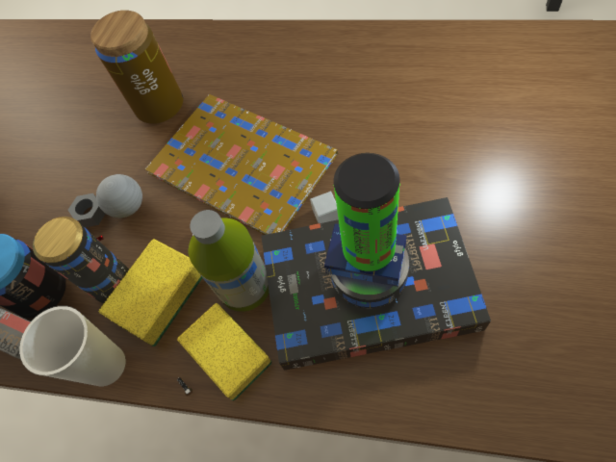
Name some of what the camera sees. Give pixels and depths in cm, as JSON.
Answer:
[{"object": "block", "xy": [324, 208], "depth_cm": 62.8}, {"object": "cup", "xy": [62, 344], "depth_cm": 55.6}, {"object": "sponge", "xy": [224, 351], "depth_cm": 56.3}, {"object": "jar", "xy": [137, 65], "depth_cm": 66.0}]

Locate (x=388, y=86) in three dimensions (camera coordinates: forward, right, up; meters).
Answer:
(0.742, 0.116, 0.209)

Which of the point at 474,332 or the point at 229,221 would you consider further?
the point at 474,332

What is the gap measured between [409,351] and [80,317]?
1.130 ft

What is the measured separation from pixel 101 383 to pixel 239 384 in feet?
0.523

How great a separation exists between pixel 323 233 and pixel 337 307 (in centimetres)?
9.3

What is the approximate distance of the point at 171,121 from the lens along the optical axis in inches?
29.91

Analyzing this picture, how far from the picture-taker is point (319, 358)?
1.809ft

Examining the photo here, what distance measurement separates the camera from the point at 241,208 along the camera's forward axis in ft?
2.179

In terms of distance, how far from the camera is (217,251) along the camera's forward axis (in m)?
0.498

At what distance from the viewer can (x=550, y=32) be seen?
752 mm

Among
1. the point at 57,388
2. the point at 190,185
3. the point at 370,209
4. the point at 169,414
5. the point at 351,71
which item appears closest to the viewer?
the point at 370,209

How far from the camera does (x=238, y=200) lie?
26.38 inches

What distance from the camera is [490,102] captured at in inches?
27.81

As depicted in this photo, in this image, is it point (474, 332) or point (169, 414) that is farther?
point (169, 414)

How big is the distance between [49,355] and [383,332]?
35.1cm

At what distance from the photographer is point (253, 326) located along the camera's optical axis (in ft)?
1.965

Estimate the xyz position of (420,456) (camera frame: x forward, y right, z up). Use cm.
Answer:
(114.2, 24.9, -50.1)
